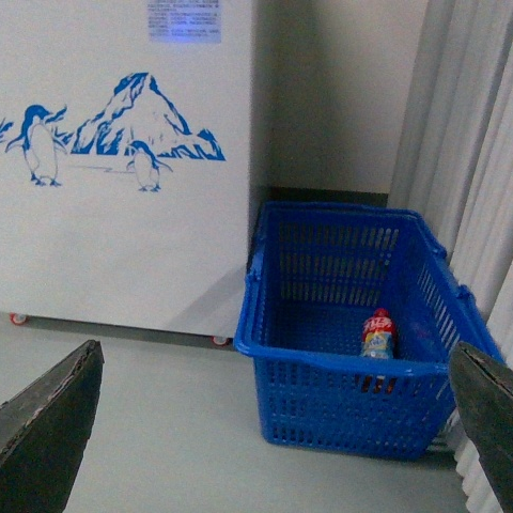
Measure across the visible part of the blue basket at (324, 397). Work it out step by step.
Physical size ≈ 32.9 cm
Opposite edges: (240, 314), (497, 347)
Size in the image = √((497 − 240)² + (347 − 314)²) = 259 px
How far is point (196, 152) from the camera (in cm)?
65.1
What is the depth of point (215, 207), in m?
0.698
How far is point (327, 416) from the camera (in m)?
0.639
